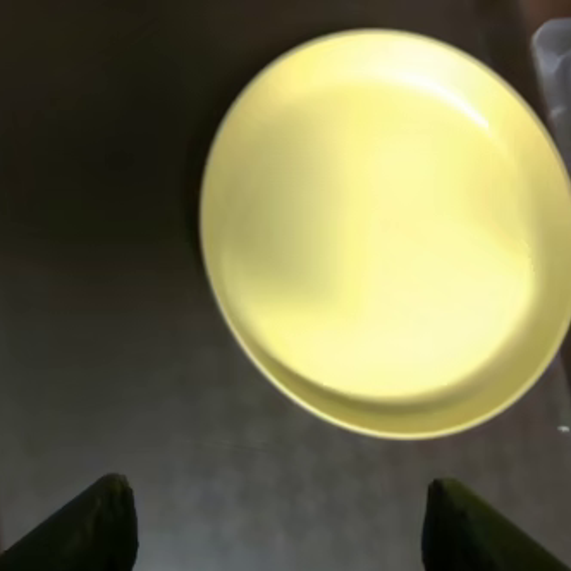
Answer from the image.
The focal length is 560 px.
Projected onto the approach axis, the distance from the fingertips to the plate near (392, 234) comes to 0.187 m.
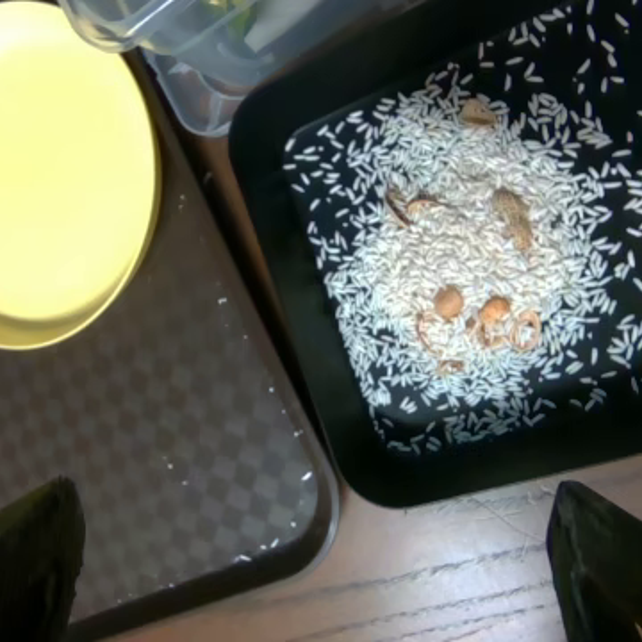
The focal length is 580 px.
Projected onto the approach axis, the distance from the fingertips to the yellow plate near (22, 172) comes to 0.263 m.
